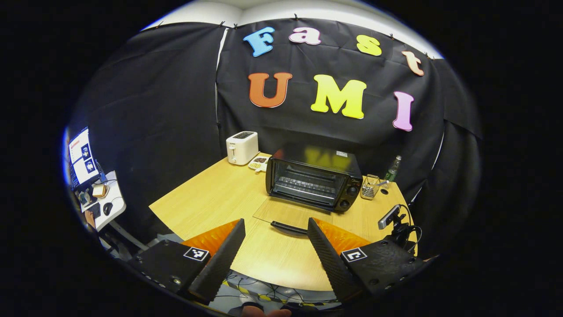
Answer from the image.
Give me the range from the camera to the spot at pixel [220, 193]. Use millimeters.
Estimated at 527 millimeters.
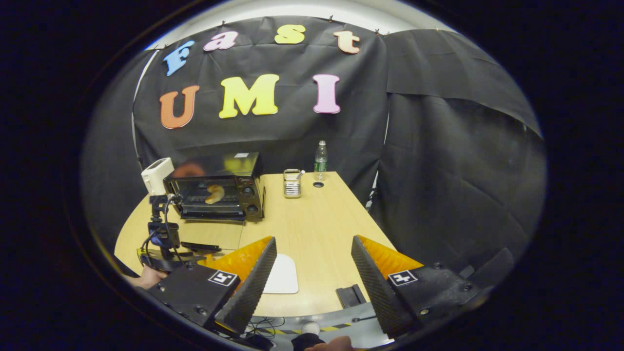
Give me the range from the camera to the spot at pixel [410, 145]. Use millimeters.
Estimated at 809 millimeters.
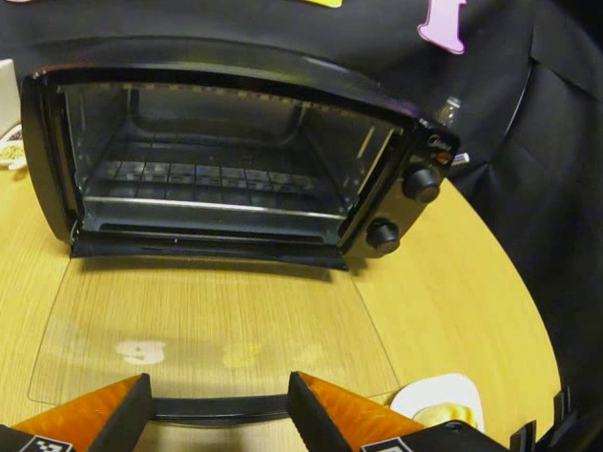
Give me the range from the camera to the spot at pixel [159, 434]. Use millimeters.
Estimated at 134 millimeters.
